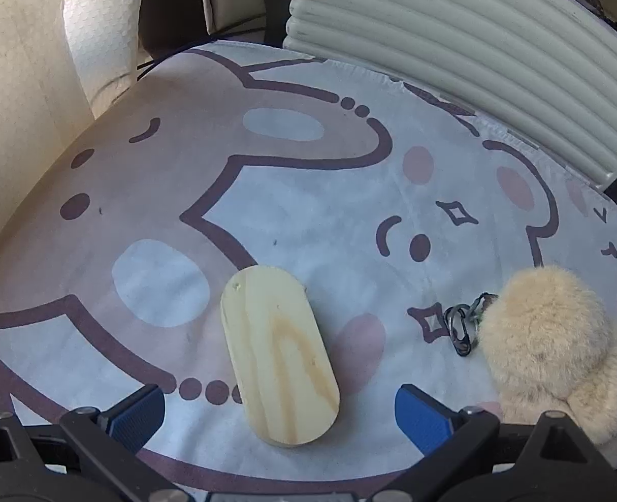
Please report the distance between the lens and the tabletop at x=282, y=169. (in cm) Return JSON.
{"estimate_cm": 27.0}

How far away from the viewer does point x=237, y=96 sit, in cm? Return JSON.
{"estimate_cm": 31.2}

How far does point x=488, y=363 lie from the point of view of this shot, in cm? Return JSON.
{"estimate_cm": 19.7}

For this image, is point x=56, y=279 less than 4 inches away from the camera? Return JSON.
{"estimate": false}

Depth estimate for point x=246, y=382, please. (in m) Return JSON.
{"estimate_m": 0.164}

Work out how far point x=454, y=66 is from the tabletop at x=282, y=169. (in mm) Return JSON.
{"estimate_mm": 224}

